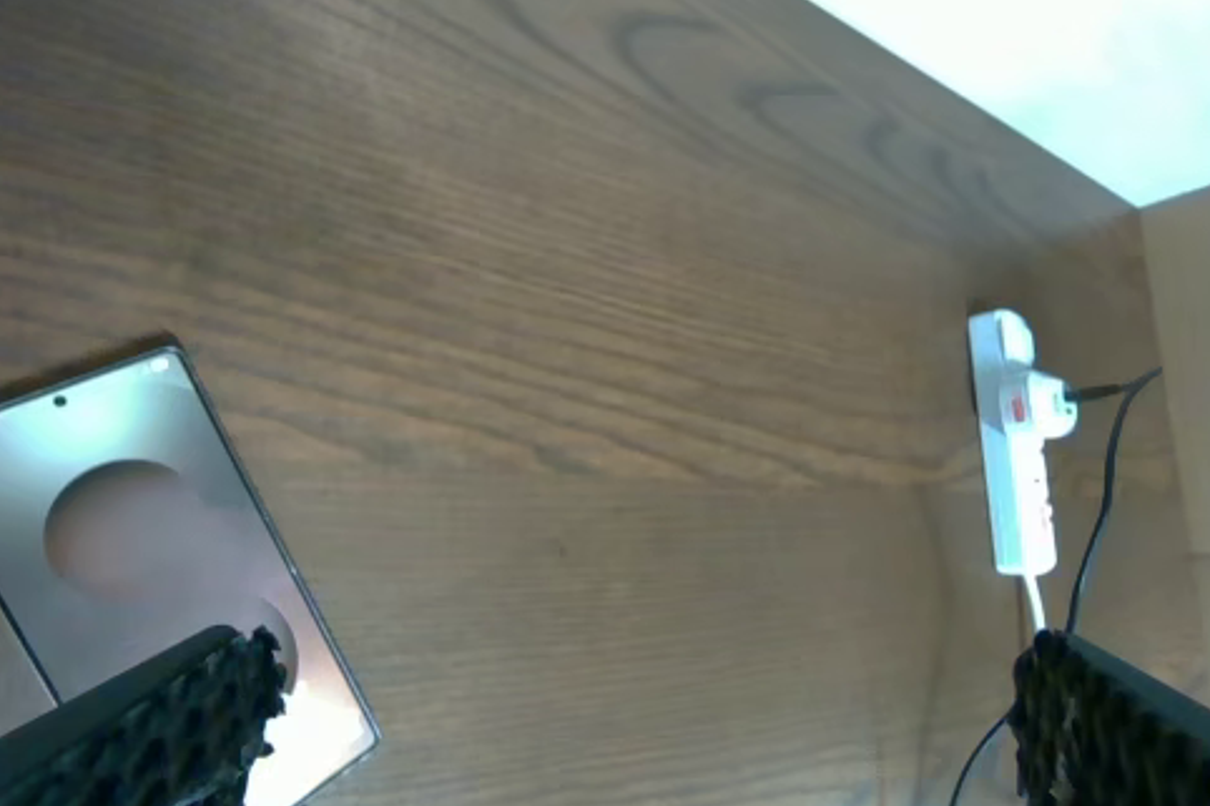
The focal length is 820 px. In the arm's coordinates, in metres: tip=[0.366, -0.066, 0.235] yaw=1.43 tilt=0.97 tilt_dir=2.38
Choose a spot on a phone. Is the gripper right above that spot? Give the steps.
Phone: pixel (91, 483)
Where the gripper would land: (177, 630)
Gap right in the picture ≈ -0.034 m
Gap up in the picture ≈ 0.046 m
Picture right, in the arm's axes = (cos(yaw), sin(yaw)) = (cos(1.43), sin(1.43)) = (0.140, 0.990)
Picture up, in the arm's axes = (-sin(yaw), cos(yaw)) = (-0.990, 0.140)
Move = gap right × picture right + gap up × picture up = -0.034 × (0.140, 0.990) + 0.046 × (-0.990, 0.140) = (-0.050, -0.027) m
Goal = tip + move = (0.366, -0.066) + (-0.050, -0.027) = (0.316, -0.093) m
Distance to move = √((-0.050)² + (-0.027)²) = 0.057 m
Lined up (within 0.02 m)? 0.057 ≥ 0.02, so no
